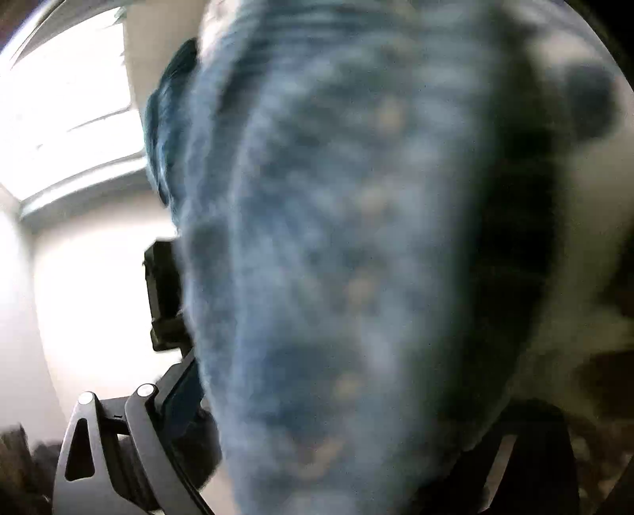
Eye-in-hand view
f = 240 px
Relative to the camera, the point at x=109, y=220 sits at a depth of 2.013m.
